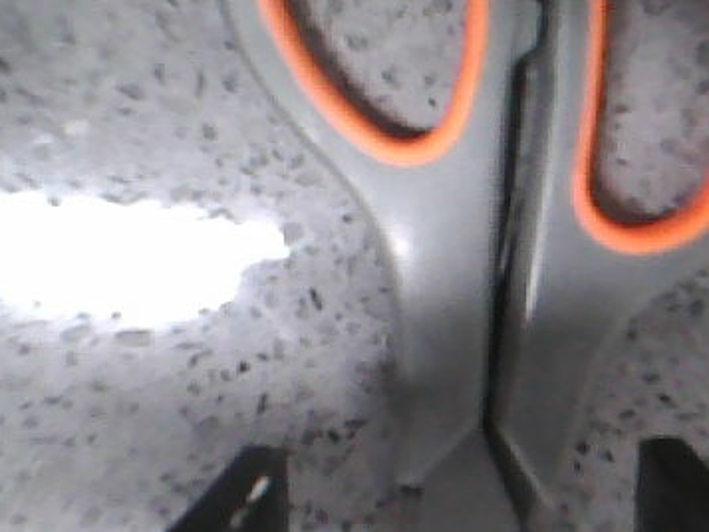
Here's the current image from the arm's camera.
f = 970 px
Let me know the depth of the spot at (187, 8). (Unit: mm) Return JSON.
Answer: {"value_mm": 139}
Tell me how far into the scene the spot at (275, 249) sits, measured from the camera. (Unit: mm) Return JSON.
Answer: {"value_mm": 143}
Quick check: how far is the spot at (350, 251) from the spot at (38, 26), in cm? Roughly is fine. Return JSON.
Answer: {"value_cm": 5}
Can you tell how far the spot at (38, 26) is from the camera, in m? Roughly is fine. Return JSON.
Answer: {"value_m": 0.14}
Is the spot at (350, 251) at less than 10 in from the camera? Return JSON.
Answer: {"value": true}
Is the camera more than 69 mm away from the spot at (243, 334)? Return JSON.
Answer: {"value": true}
